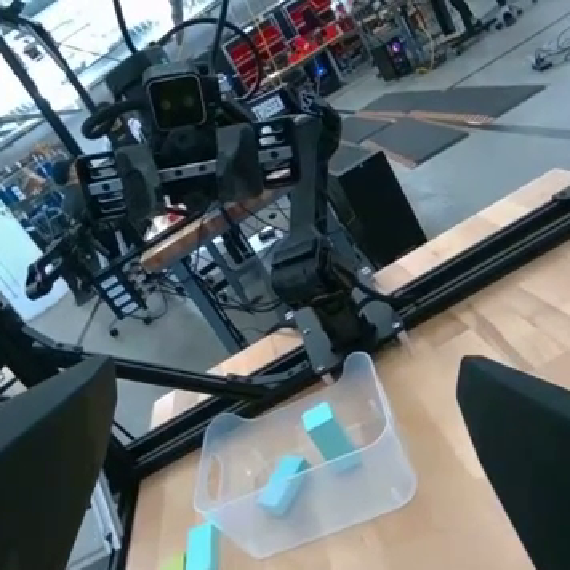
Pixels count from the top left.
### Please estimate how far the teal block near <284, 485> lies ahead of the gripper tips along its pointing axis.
Still 26.4 centimeters.

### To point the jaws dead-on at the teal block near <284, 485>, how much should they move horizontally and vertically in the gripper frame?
It's 2.0 centimeters to the right and 26.7 centimeters down.

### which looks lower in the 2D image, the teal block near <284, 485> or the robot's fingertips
In the 2D image, the teal block near <284, 485> appears lower than the robot's fingertips.

